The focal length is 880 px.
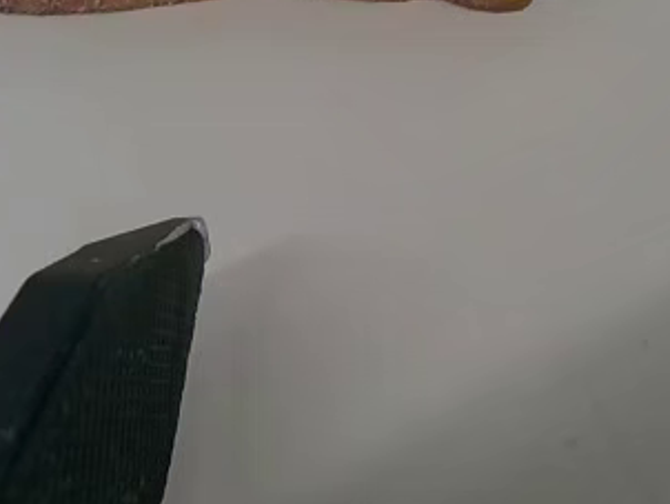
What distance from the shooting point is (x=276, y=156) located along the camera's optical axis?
4.88 inches

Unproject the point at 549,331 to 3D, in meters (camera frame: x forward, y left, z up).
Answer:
(0.102, -0.025, -0.009)

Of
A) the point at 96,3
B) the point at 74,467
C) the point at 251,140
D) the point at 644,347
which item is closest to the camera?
the point at 74,467

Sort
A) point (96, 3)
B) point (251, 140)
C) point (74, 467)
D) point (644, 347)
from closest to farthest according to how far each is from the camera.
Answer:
1. point (74, 467)
2. point (644, 347)
3. point (251, 140)
4. point (96, 3)

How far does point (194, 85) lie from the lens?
13.6cm

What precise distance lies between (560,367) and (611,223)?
2.0cm

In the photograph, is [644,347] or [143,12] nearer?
[644,347]

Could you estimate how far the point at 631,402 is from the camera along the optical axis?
0.317 ft

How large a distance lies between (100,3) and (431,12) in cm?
5.7

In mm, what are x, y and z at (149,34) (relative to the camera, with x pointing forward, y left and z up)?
(142, 30, 35)

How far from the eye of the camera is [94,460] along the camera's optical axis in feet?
0.245

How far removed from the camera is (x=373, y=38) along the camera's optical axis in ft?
0.437

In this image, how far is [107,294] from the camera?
0.078 m

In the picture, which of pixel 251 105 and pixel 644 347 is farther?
pixel 251 105

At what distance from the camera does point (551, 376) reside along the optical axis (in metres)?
0.100

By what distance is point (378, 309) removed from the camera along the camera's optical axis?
0.107 metres

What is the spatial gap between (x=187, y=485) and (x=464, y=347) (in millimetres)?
34

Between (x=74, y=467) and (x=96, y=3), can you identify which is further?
(x=96, y=3)

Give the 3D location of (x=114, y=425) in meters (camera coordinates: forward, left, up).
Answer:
(0.078, 0.018, -0.014)

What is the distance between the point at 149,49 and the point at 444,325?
7.0 cm

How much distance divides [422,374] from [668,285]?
0.102ft

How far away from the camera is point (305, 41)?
136mm

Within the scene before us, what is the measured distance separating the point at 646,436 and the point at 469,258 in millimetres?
29
